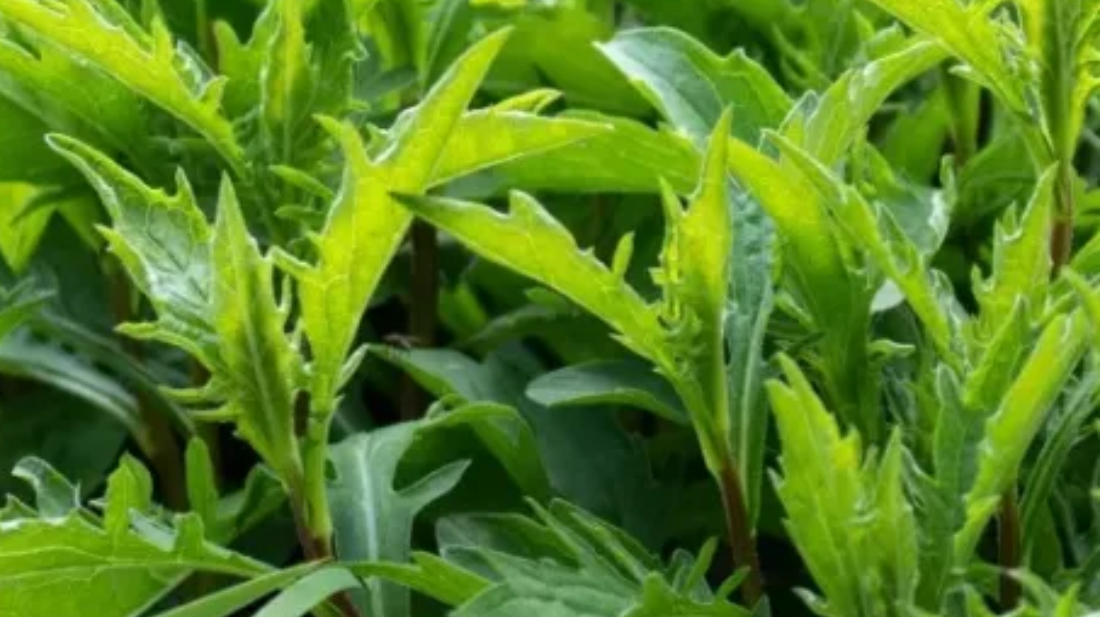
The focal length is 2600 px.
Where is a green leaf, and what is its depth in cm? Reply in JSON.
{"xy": [377, 219], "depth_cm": 48.2}
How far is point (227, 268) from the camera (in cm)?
46.9
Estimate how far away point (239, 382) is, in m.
0.48
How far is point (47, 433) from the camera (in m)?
0.61
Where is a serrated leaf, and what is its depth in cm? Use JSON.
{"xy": [207, 302], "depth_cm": 48.0}
